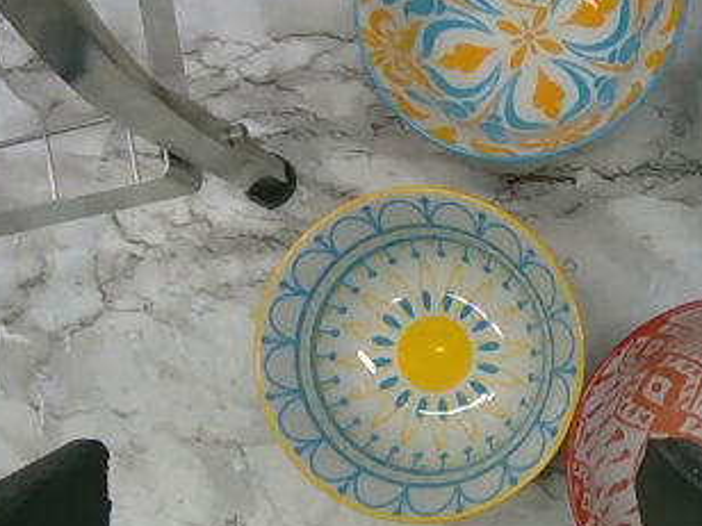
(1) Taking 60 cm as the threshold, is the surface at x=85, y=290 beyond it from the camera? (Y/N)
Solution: N
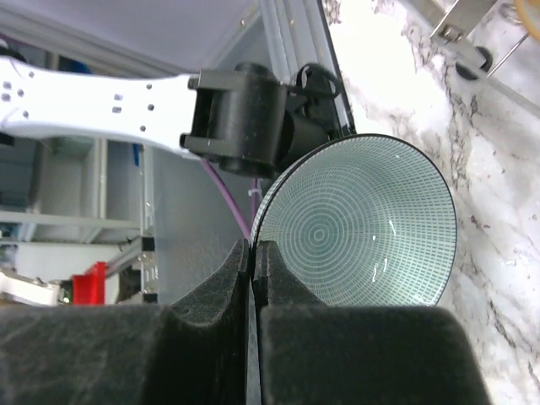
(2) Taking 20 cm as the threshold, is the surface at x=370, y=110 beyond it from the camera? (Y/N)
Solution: Y
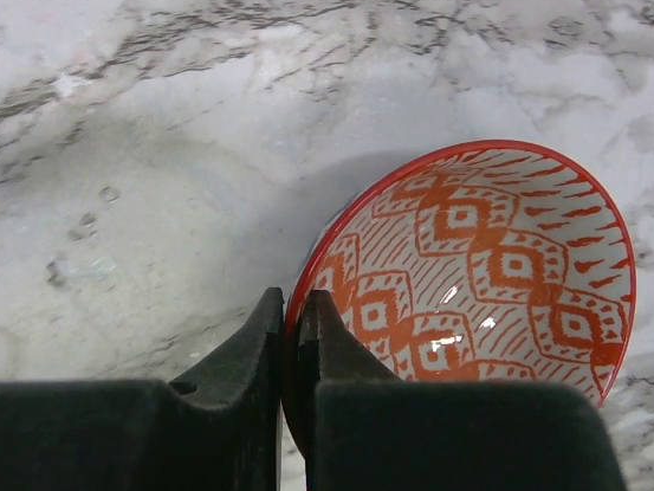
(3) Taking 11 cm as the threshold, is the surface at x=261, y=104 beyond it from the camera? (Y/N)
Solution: Y
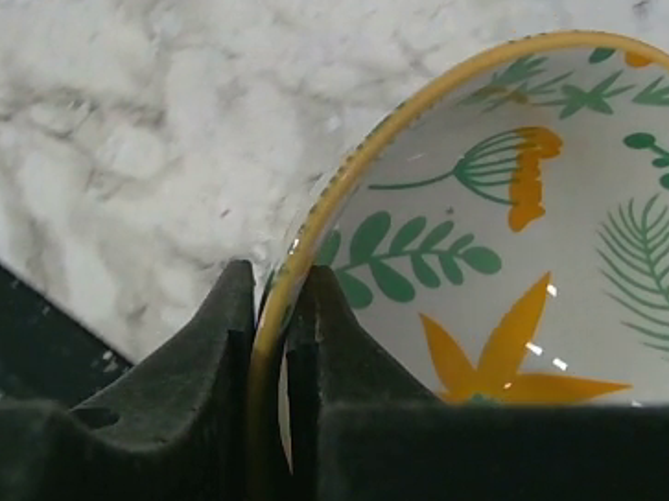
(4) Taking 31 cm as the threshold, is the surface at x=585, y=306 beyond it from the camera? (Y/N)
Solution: N
